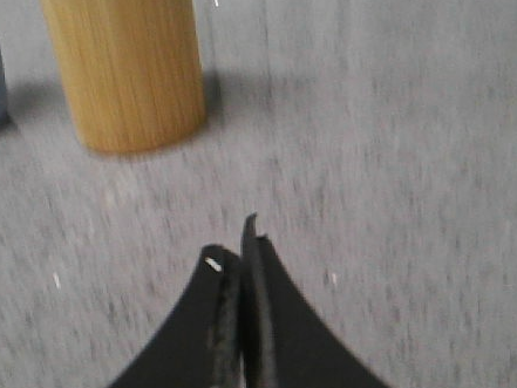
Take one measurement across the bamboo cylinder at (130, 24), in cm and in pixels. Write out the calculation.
Actual span ≈ 7.6 cm
Endpoints: (51, 36), (192, 16)
Span in pixels = √((192 − 51)² + (36 − 16)²) = 142 px
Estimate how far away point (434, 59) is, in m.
0.395
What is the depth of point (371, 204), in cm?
26.8
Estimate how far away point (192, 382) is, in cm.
6.9
